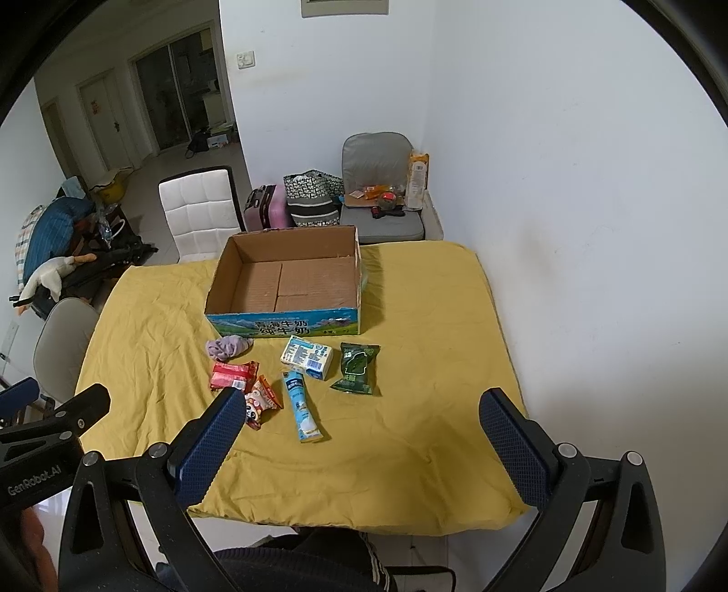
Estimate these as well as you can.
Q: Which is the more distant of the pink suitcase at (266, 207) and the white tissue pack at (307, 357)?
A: The pink suitcase.
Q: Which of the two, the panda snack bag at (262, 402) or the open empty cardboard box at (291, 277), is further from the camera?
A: The open empty cardboard box.
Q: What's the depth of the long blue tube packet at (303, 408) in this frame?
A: 48.8 cm.
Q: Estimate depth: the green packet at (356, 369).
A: 51.7 cm.
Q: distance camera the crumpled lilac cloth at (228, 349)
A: 54.3 cm.
